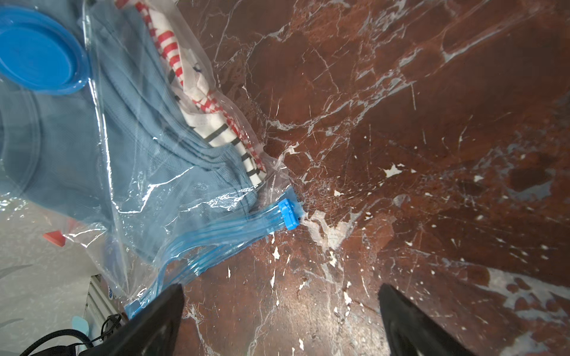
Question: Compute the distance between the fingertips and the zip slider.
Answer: 121 mm

